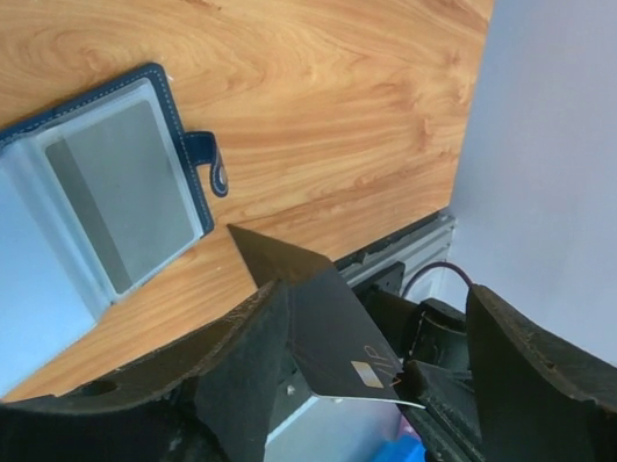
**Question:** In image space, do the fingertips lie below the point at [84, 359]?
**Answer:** no

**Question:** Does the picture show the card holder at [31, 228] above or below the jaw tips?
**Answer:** above

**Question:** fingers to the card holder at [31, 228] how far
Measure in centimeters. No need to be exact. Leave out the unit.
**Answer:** 15

